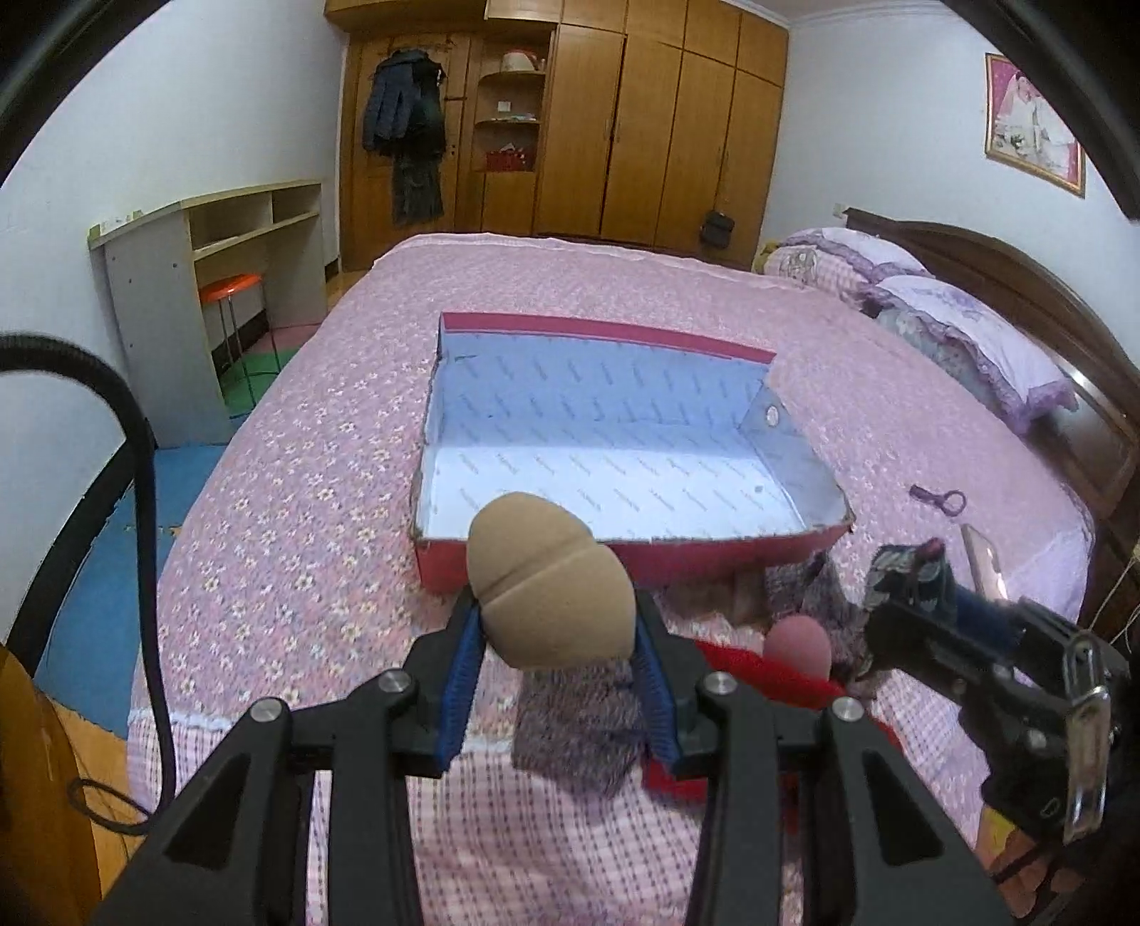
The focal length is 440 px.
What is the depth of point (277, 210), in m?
1.339
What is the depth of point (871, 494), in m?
0.352
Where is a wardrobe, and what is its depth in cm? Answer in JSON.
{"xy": [639, 120], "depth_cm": 198.3}
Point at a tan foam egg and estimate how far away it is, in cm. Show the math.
Pixel: (556, 592)
Edges: (473, 592), (622, 566)
Apparent span = sqrt((622 - 473)**2 + (592 - 566)**2) = 151 px
Actual span ~ 3.7 cm
Distance from the camera = focal length * actual span / apparent span = 440 * 3.7 / 151 = 10.8 cm
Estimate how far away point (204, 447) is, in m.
1.054
